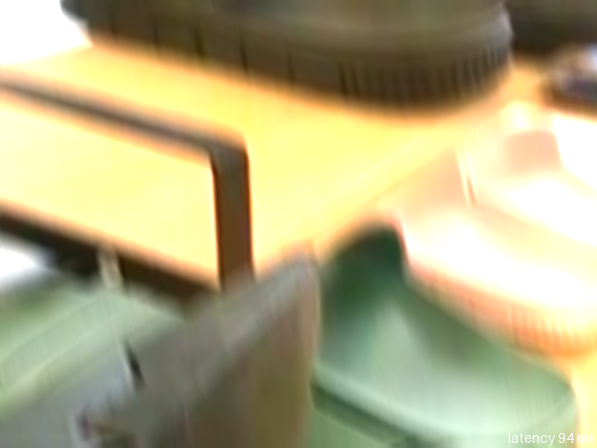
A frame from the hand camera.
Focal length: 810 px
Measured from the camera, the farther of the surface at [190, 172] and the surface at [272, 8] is the surface at [272, 8].
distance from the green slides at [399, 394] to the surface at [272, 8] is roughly 17.2 centimeters
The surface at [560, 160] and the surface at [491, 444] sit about 28.9 centimeters from each other.
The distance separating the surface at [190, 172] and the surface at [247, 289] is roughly 16.6 centimeters.
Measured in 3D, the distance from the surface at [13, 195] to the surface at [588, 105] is 63.4 centimeters.
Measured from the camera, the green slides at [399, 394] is 35.1 centimeters away.
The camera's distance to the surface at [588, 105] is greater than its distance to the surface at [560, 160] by 20.6 centimeters.
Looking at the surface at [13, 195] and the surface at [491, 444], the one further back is the surface at [491, 444].
